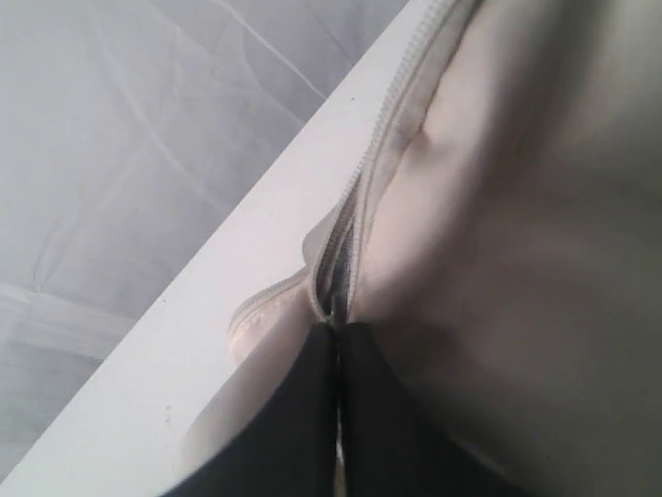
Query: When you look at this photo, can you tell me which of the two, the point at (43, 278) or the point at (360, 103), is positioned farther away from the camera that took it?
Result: The point at (43, 278)
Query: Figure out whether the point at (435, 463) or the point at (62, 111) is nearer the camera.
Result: The point at (435, 463)
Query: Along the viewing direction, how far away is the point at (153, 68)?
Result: About 17.1in
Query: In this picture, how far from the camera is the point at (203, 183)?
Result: About 20.2in
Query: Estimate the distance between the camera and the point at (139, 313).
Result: About 21.8in
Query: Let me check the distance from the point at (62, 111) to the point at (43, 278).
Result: About 6.4in
